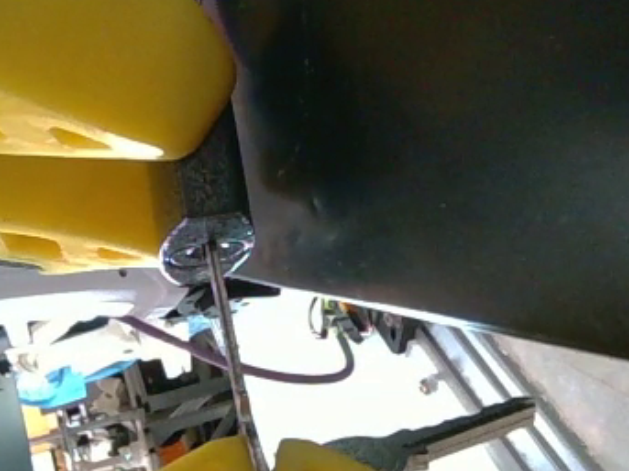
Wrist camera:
Estimate how far from the lens the point at x=17, y=251 is. I need it in cm. Reply in plain English.
12.3 cm, roughly.

I want to know how far the point at x=268, y=409 is from the camera. I need it in cm. Reply in plain English.
Around 91.9 cm.

distance from camera to the point at x=541, y=455 (cm)? Reply in plain English.
That's 37.5 cm.

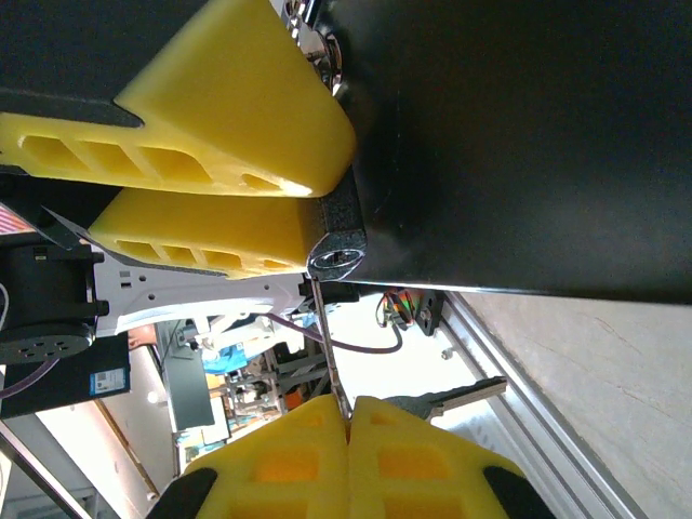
Estimate how far from the lens the point at x=48, y=401 is. I need it in cm. Reply in plain English.
81.2 cm, roughly.

I want to know how far the point at x=631, y=464 is from the camera. I need it in cm. Reply in plain English.
Around 26.2 cm.

distance from camera to the point at x=603, y=366 (cm)? Reply in plain English.
That's 26.7 cm.

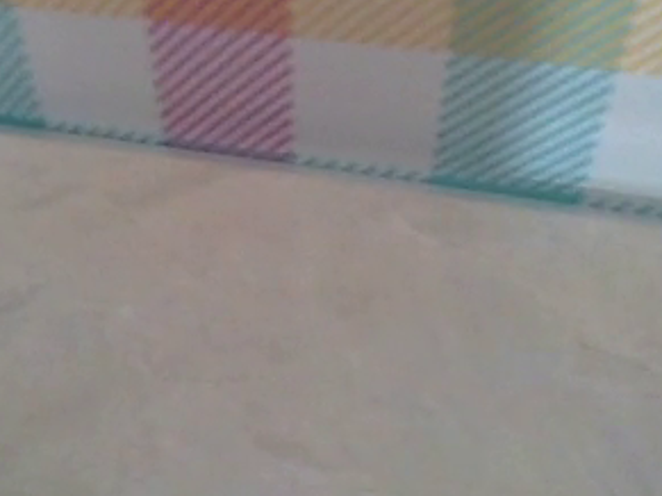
Estimate how far from the lens the point at x=230, y=139 is. I need it in cm. Reply in plain English.
57.2 cm, roughly.

I want to know how far the point at x=203, y=87 is from the camera. I need it in cm. Reply in plain English.
Around 54.8 cm.

distance from camera to the point at x=14, y=83 (cm)? Reply in plain English.
That's 57.5 cm.

